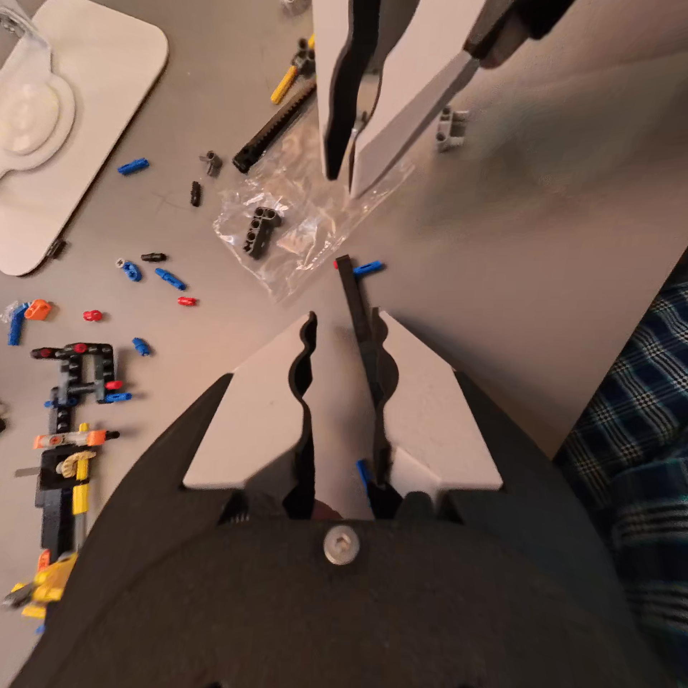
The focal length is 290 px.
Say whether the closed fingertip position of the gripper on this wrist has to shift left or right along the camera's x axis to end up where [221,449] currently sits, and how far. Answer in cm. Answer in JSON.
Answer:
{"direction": "left", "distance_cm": 3.0}

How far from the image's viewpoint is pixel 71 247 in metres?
0.220

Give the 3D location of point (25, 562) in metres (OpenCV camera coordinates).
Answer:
(-0.212, 0.146, 0.192)

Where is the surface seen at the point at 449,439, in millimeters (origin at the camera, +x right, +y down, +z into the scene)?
(26, 24, 72)

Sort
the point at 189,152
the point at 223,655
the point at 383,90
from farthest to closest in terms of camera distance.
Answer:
1. the point at 189,152
2. the point at 383,90
3. the point at 223,655

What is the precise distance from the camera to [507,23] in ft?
0.282

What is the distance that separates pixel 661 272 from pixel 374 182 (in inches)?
5.59

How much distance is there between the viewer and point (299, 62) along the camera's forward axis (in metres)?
0.186

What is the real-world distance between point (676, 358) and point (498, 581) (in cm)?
19.6

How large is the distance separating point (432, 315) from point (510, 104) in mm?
128

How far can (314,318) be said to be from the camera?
0.414 ft

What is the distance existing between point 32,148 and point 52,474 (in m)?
0.250

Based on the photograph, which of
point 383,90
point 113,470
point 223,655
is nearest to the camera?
point 223,655

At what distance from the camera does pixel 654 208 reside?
140mm

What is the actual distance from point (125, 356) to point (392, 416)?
7.96 inches

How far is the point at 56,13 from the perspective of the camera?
25.3 cm

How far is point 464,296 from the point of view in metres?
0.155

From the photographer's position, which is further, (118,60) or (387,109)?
(118,60)

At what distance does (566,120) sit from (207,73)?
0.791 feet

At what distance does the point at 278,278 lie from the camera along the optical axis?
180mm

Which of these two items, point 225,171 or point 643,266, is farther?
point 225,171

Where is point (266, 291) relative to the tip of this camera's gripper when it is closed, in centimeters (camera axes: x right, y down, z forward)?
(-4.9, -1.7, 2.9)

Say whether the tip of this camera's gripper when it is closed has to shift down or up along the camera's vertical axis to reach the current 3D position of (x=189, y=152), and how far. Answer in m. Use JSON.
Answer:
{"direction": "up", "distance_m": 0.122}

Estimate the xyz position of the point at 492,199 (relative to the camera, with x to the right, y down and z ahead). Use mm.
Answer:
(81, -79, 158)

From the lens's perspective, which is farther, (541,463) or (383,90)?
(383,90)

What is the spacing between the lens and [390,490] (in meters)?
0.150

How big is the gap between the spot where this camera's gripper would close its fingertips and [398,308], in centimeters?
3.2
